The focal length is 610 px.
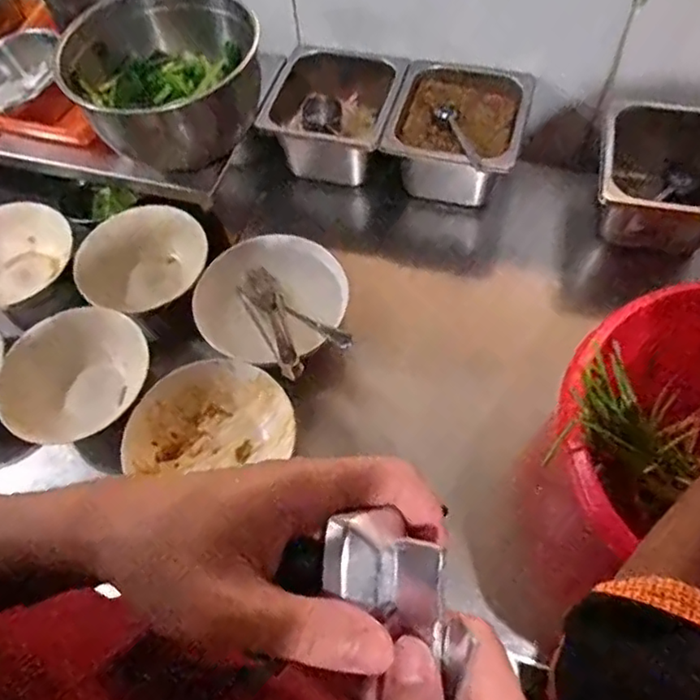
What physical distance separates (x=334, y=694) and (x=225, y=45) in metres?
0.707

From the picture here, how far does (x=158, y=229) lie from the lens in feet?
2.492

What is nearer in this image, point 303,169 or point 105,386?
point 105,386

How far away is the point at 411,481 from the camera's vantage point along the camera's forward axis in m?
0.251

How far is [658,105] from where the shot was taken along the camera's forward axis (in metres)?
0.753

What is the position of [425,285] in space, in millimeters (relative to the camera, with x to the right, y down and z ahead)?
(93, -80, 763)

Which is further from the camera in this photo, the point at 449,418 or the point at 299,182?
the point at 299,182

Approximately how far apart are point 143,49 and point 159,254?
9.31 inches

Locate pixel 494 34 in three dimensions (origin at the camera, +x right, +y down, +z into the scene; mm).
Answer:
(205, -448, 874)

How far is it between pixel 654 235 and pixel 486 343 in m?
0.232

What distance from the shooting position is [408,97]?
30.78 inches

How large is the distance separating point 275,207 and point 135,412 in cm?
38.0

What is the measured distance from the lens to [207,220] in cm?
78.9

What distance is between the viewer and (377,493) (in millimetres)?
245

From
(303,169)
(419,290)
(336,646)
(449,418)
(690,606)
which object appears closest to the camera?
(336,646)

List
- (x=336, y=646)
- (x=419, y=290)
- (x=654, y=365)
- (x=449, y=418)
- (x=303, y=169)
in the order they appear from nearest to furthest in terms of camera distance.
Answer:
(x=336, y=646), (x=654, y=365), (x=449, y=418), (x=419, y=290), (x=303, y=169)

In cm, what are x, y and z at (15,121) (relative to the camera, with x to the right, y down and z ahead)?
(-40.9, -27.9, 75.2)

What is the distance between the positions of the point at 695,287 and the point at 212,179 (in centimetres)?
55.9

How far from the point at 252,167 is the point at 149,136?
15.2cm

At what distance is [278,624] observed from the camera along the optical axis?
0.212 m

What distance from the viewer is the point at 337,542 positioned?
0.757ft

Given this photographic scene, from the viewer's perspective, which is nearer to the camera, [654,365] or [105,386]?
[654,365]

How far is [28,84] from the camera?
0.804 metres
